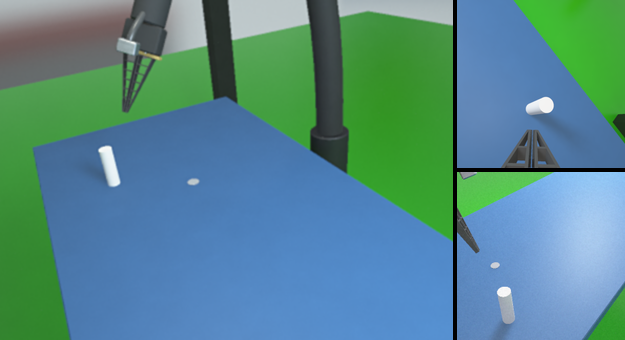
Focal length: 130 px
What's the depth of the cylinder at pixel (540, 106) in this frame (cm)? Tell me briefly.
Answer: Roughly 19.9 cm.
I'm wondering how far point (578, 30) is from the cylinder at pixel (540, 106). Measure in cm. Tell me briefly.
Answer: Best guess: 176.1 cm.
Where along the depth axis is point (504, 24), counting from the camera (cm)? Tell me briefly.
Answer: It's 31.1 cm away.
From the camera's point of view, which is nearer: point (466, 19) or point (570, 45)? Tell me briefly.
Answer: Point (466, 19) is the nearer one.
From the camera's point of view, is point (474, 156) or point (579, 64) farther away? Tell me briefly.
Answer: Point (579, 64) is deeper.
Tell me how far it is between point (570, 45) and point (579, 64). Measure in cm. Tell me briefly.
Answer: About 25.9 cm apart.
